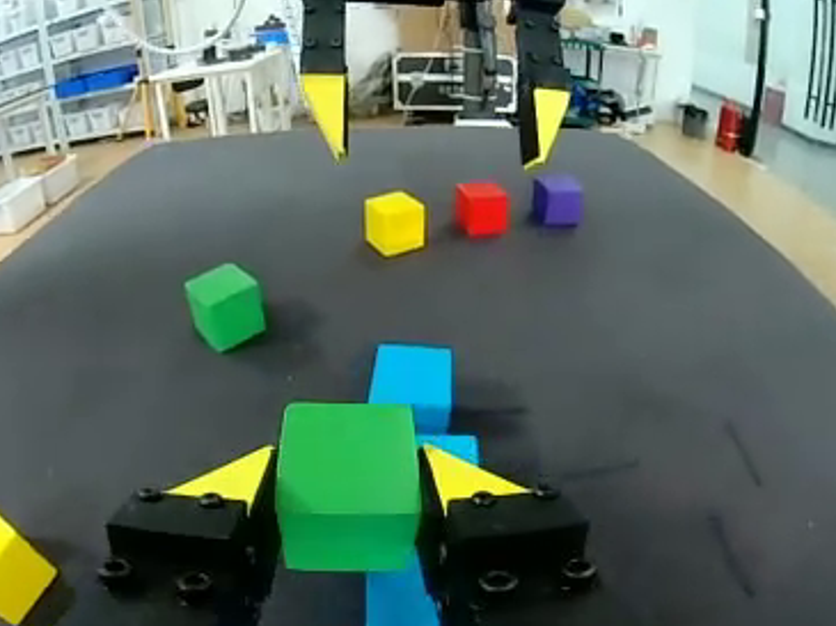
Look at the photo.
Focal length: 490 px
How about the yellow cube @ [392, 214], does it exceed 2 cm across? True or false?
true
